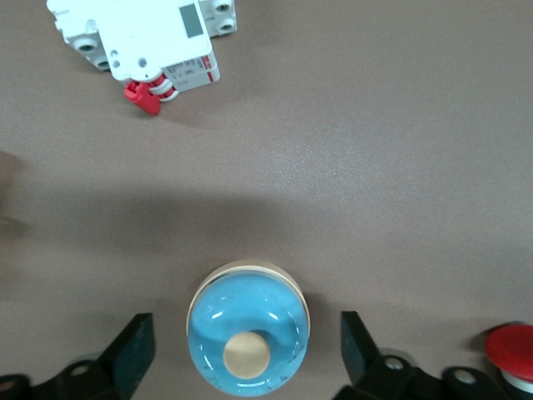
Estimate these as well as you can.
Toward the red button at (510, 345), does the white breaker need to move up or down in the image? Answer: down
Reply with right or left: which side of the white breaker is the red button on in the image? Answer: right
